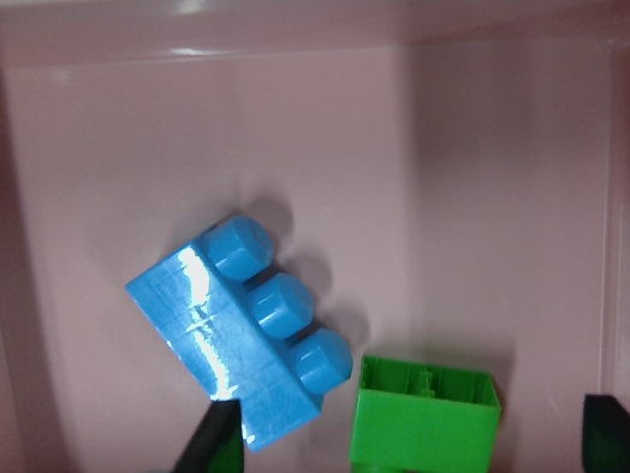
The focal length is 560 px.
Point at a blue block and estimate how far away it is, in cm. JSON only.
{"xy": [233, 326], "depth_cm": 24.3}
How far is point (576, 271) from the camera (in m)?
0.265
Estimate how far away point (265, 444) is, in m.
0.253
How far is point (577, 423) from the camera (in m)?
0.279
